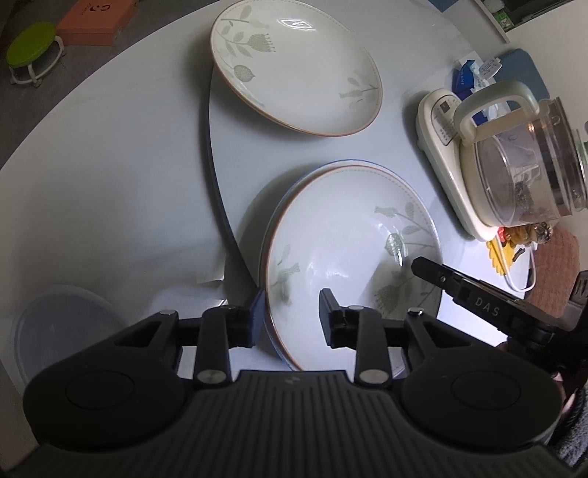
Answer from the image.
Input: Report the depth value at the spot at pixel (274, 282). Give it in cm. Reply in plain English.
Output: The camera is 17.8 cm from the spot at pixel (274, 282).
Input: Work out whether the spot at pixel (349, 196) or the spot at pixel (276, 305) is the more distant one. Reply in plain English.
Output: The spot at pixel (349, 196) is further away.
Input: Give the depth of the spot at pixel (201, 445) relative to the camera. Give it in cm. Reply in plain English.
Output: It's about 3.8 cm away.
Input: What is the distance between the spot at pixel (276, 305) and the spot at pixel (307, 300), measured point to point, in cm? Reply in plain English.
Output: 2.9 cm or so.
